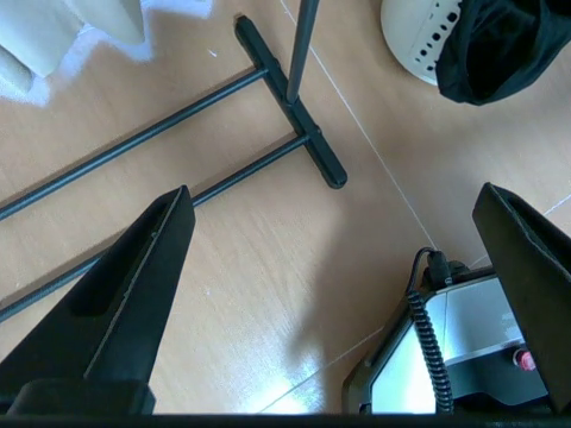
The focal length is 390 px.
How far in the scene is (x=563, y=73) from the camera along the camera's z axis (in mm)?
858

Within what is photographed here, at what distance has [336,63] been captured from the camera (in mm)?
828

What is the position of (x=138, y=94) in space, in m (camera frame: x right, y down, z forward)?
(-0.295, -0.242, 0.800)

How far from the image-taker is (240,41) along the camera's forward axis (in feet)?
2.67

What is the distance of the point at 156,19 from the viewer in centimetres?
81.8

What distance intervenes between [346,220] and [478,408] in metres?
0.40

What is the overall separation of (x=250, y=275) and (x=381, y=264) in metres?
0.26

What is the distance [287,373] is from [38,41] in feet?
2.43

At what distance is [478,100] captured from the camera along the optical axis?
577mm

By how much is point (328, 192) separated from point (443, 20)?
36.3 cm

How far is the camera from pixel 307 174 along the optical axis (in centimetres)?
79.7

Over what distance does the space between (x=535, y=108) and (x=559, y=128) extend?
0.234 ft

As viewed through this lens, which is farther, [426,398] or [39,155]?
[39,155]

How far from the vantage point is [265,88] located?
81.2cm

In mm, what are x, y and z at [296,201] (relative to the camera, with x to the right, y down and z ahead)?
(23, -26, 790)

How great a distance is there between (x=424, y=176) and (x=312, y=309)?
0.36 m

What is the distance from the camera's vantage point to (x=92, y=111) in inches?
31.17

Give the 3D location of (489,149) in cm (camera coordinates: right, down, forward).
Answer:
(44.6, -14.3, 82.5)

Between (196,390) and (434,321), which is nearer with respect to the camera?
(434,321)

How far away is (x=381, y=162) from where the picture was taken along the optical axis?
0.81 metres
